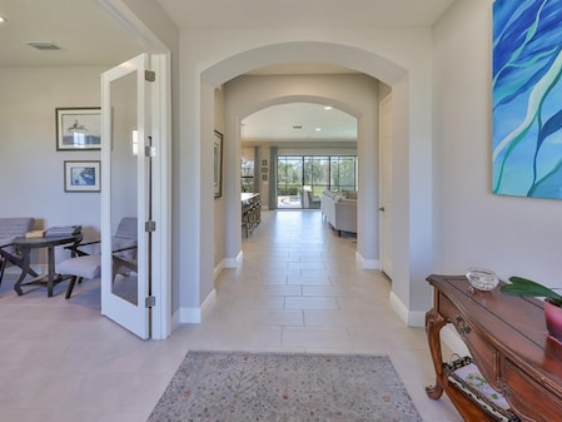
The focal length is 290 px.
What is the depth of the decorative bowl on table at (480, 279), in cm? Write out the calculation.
Endpoints: (465, 276), (499, 280)
Physical span ≈ 17.9 cm
Span in pixels = √((499 - 465)² + (280 - 276)²) = 34 px
Distance = focal length × physical span / span in pixels = 290 × 17.9 / 34 = 152.7 cm
